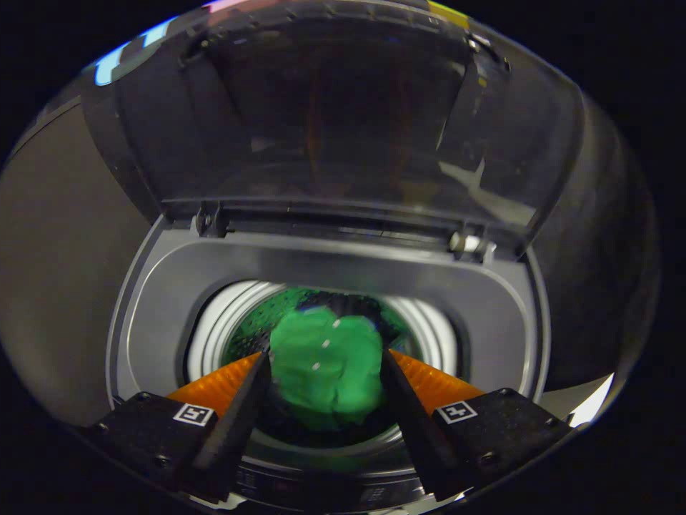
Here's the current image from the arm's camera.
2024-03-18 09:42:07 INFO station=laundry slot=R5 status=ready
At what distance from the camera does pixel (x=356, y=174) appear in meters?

0.169

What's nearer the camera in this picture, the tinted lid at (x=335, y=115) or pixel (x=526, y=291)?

tinted lid at (x=335, y=115)

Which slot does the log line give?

R5

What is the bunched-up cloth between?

The two gripper fingers

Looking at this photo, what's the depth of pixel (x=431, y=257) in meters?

0.202

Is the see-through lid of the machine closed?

No, the lid is open.

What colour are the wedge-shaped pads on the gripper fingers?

Orange

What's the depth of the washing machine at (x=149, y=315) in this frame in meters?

0.161

